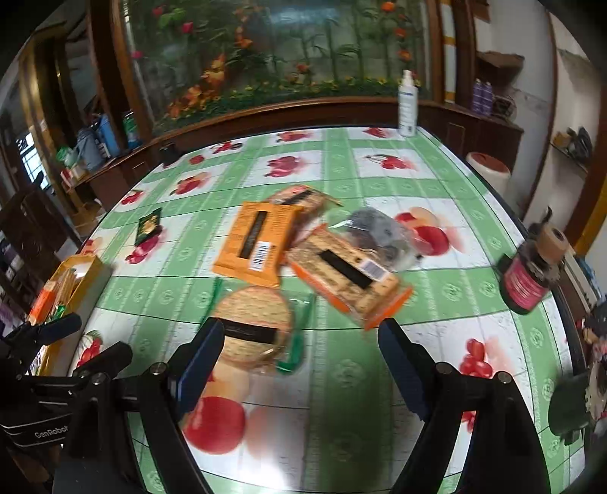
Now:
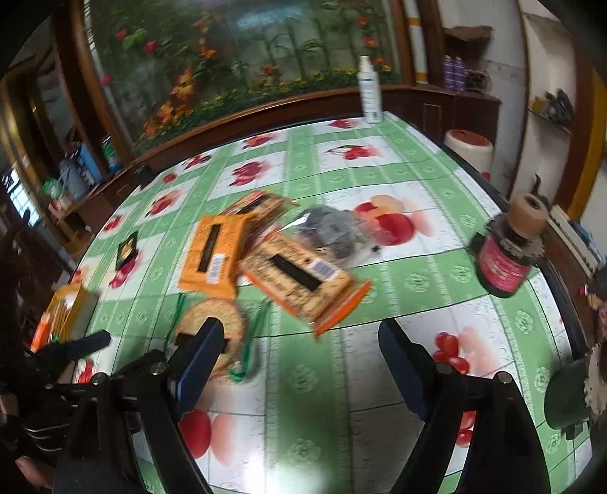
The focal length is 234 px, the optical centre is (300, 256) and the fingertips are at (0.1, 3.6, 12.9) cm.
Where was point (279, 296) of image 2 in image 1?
[330, 290]
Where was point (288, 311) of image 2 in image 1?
[337, 306]
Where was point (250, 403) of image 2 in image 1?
[293, 396]
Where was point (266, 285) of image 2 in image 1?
[316, 279]
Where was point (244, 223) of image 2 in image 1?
[292, 214]
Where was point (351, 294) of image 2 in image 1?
[397, 296]
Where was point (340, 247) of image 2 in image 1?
[389, 250]
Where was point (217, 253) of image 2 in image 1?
[262, 241]
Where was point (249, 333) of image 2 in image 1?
[296, 325]
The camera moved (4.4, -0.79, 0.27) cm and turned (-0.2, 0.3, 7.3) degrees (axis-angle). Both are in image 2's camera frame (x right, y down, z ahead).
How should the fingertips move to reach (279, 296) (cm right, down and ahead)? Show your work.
Same point in image 1: (330, 290)
Lens distortion: small
Corrected for the turn = (330, 290) rotated by (0.2, -0.3, -7.3) degrees = (333, 285)
Shift in x = 333 - 279 = 54 px
Pixels from centre = 333 - 300 = 33 px
Depth = (focal length × move right - pixels from centre × move ahead) / shift = (234 × 4.4 - 33 × 0.27) / 54 = (1029.6 - 8.91) / 54 = 1020.69 / 54 = 18.9 cm
Right of the camera = (x - centre x) × depth / focal length = (279 - 300) × 18.9 / 234 = -1.7 cm
Down from the camera = (y - centre y) × depth / focal length = (296 - 256) × 18.9 / 234 = 3.2 cm
From the fingertips = (right, down, depth) - fingertips = (-1.7, 3.2, 18.9) - (0.1, 3.6, 12.9) = (-1.8, -0.4, 6.0) cm
Between the fingers? no
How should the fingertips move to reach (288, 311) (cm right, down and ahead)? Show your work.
Same point in image 1: (337, 306)
Lens distortion: small
Corrected for the turn = (337, 306) rotated by (0.2, -0.3, -7.3) degrees = (342, 300)
Shift in x = 342 - 288 = 54 px
Pixels from centre = 342 - 300 = 42 px
Depth = (focal length × move right - pixels from centre × move ahead) / shift = (234 × 4.4 - 42 × 0.27) / 54 = (1029.6 - 11.34) / 54 = 1018.26 / 54 = 18.9 cm
Right of the camera = (x - centre x) × depth / focal length = (288 - 300) × 18.9 / 234 = -1.0 cm
Down from the camera = (y - centre y) × depth / focal length = (311 - 256) × 18.9 / 234 = 4.4 cm
From the fingertips = (right, down, depth) - fingertips = (-1.0, 4.4, 18.9) - (0.1, 3.6, 12.9) = (-1.1, 0.8, 6.0) cm
Between the fingers? no
